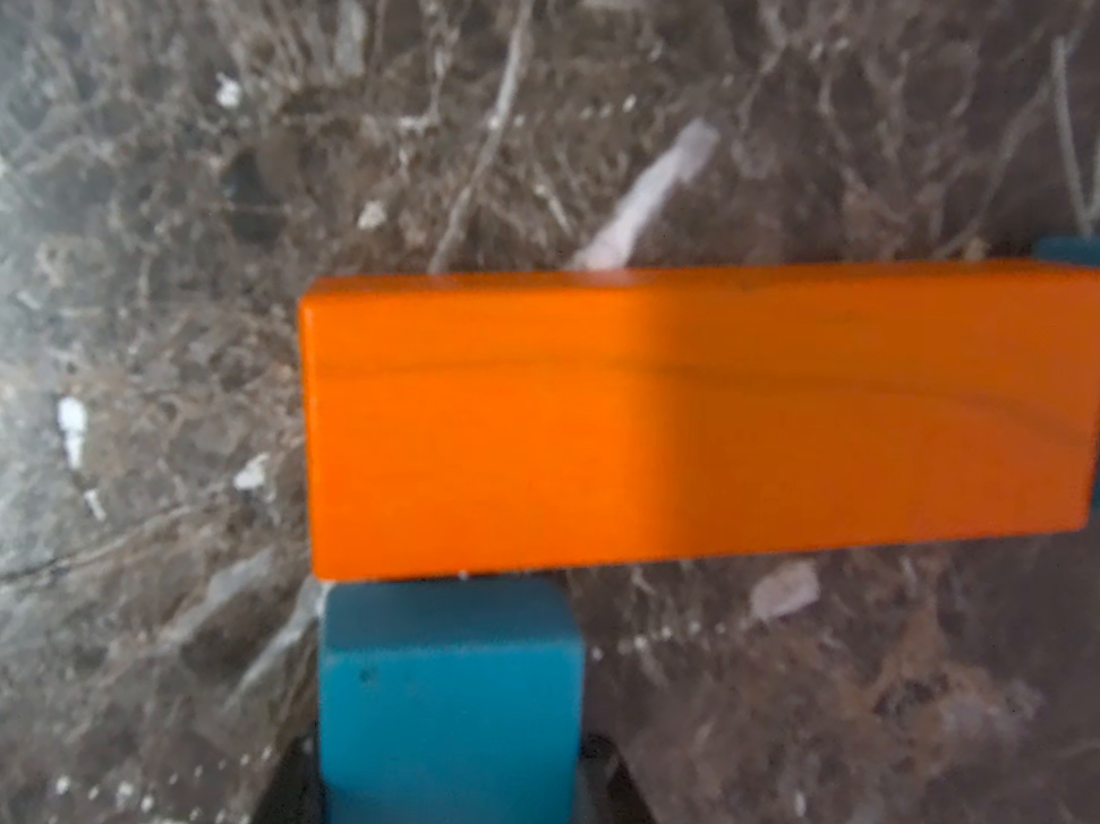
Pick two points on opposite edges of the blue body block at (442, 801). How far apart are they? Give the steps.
Real size ≈ 2.6 cm
Opposite edges: (327, 801), (571, 801)
Apparent size = 571 − 327 = 244 px
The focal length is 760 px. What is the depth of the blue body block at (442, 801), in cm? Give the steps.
Distance from the camera = focal length × real size / apparent size = 760 × 2.6 / 244 = 8.1 cm
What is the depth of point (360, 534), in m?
0.078
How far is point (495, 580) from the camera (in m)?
0.091
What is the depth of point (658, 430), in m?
0.080
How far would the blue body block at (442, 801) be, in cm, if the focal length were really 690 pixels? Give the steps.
Distance from the camera = focal length × real size / apparent size = 690 × 2.6 / 244 = 7.4 cm
